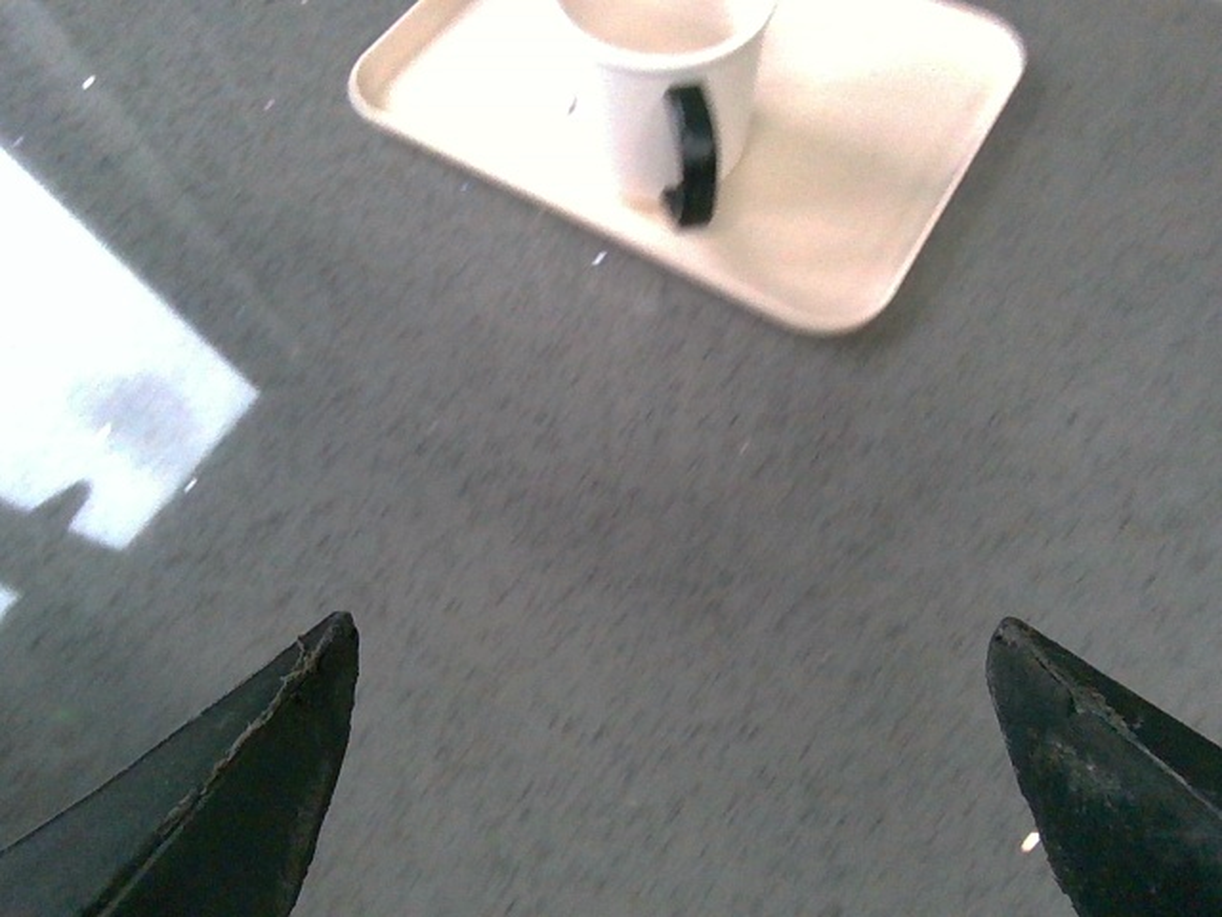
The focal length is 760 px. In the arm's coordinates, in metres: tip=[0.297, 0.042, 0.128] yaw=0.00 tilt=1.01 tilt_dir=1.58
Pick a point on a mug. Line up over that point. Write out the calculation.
Mug: pixel (669, 94)
Spot straight below the gripper: (631, 784)
Gap right in the picture ~ 0.011 m
Gap up in the picture ~ 0.242 m
Picture right, in the arm's axes = (cos(yaw), sin(yaw)) = (cos(0.00), sin(0.00)) = (1.000, 0.000)
Picture up, in the arm's axes = (-sin(yaw), cos(yaw)) = (0.000, 1.000)
Move = gap right * picture right + gap up * picture up = 0.011 * (1.000, 0.000) + 0.242 * (0.000, 1.000) = (0.011, 0.242) m
Goal = tip + move = (0.297, 0.042) + (0.011, 0.242) = (0.308, 0.284) m
Distance to move = sqrt(0.011**2 + 0.242**2) = 0.242 m
Lined up already (within 0.02 m)? 0.242 >= 0.02, so no
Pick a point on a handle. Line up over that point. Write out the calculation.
Handle: pixel (694, 199)
Spot straight below the gripper: (631, 784)
Gap right in the picture ~ 0.023 m
Gap up in the picture ~ 0.224 m
Picture right, in the arm's axes = (cos(yaw), sin(yaw)) = (cos(0.00), sin(0.00)) = (1.000, 0.000)
Picture up, in the arm's axes = (-sin(yaw), cos(yaw)) = (0.000, 1.000)
Move = gap right * picture right + gap up * picture up = 0.023 * (1.000, 0.000) + 0.224 * (0.000, 1.000) = (0.023, 0.224) m
Goal = tip + move = (0.297, 0.042) + (0.023, 0.224) = (0.320, 0.266) m
Distance to move = sqrt(0.023**2 + 0.224**2) = 0.225 m
Lined up already (within 0.02 m)? 0.225 >= 0.02, so no
